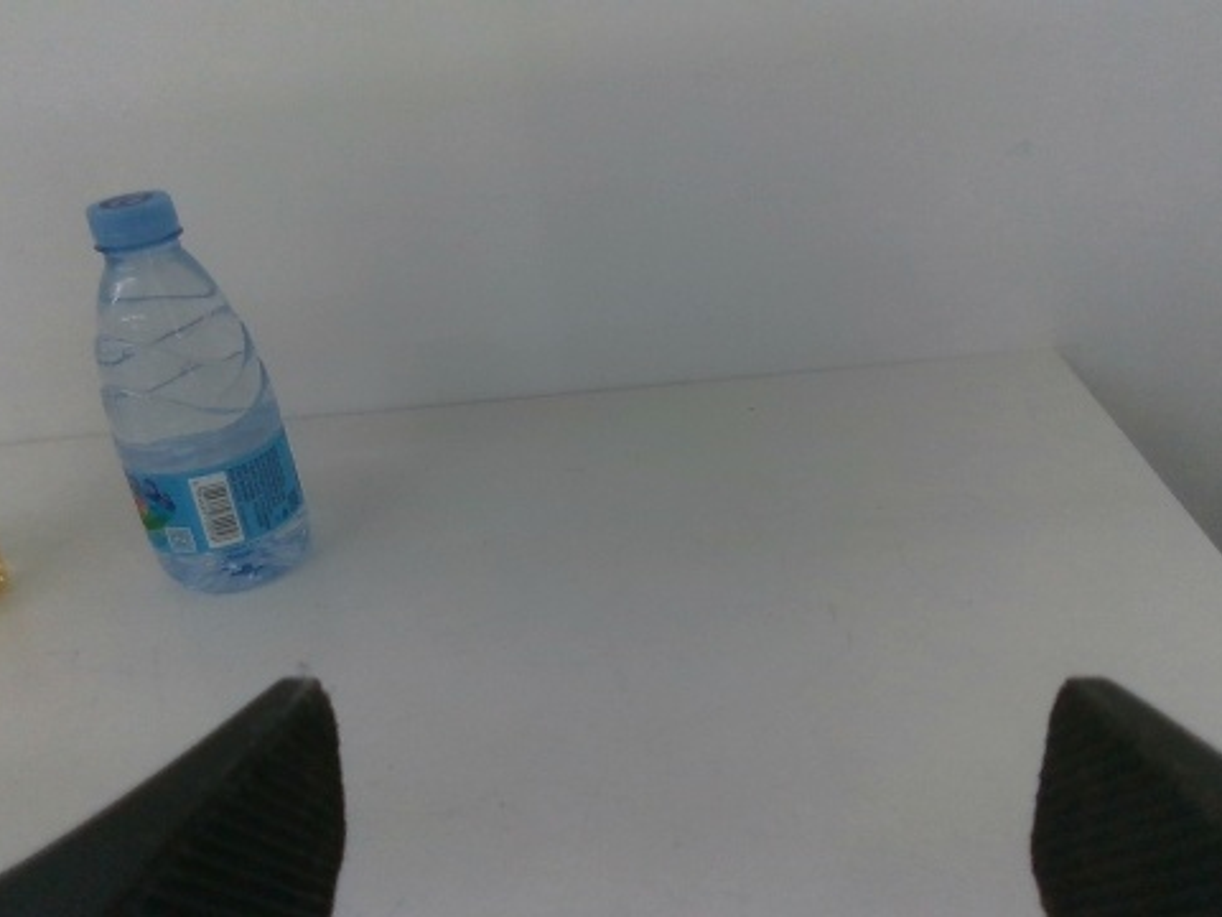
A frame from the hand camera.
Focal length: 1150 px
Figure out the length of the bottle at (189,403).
16.7 cm
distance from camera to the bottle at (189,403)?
46.0 cm
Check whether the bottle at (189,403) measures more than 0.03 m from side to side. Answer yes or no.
yes
